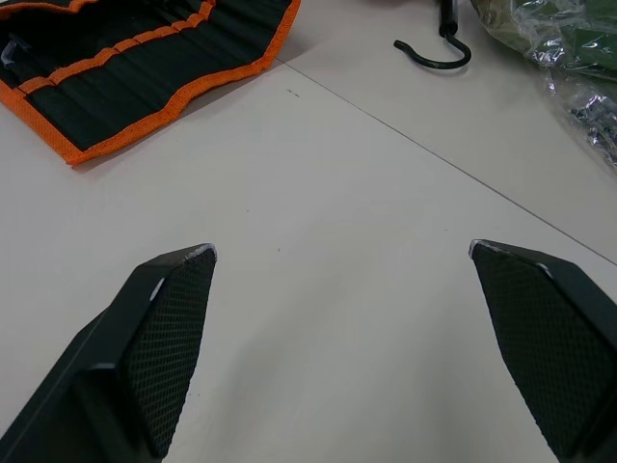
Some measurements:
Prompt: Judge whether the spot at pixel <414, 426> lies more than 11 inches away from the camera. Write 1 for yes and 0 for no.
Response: 0

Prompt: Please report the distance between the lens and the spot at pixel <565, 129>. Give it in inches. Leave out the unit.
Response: 10.3

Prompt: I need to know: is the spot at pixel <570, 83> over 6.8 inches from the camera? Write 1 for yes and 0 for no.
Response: 1

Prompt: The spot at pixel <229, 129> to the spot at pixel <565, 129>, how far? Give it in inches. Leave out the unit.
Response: 8.9

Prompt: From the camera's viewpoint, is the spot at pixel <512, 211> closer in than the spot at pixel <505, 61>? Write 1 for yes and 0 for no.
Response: 1

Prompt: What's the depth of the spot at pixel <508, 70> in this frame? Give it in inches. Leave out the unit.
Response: 11.6

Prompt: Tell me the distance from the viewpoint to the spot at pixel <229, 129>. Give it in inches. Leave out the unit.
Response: 8.5

